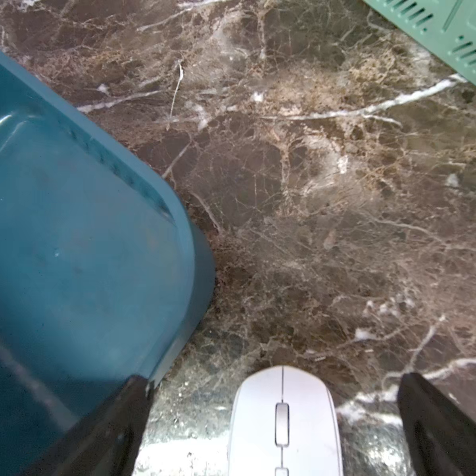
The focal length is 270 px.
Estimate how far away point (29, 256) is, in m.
0.190
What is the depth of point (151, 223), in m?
0.184
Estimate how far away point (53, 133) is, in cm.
20.4
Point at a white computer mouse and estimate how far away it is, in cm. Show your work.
Location: (285, 432)
Opposite edges: (231, 421), (336, 421)
Size in pixels = 336 − 231 = 105 px
Actual size ≈ 5.4 cm
Depth = focal length × actual size ÷ size in pixels = 270 × 5.4 ÷ 105 = 13.9 cm
